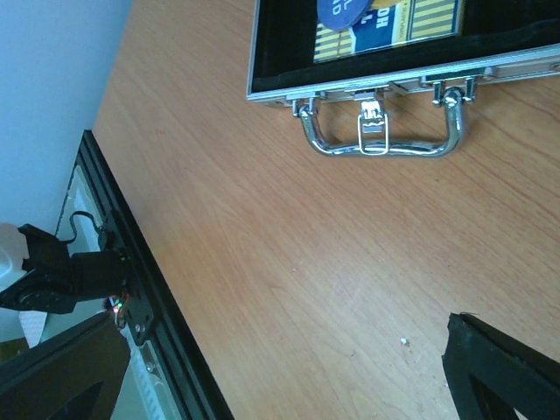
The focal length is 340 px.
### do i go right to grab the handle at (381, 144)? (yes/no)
yes

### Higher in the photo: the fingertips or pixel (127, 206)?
Pixel (127, 206) is higher in the photo.

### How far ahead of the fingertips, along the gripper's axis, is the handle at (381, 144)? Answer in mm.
That'd be 137 millimeters.

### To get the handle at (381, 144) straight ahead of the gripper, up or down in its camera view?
Move up in the image.

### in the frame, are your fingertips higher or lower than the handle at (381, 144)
The fingertips are lower in the frame.

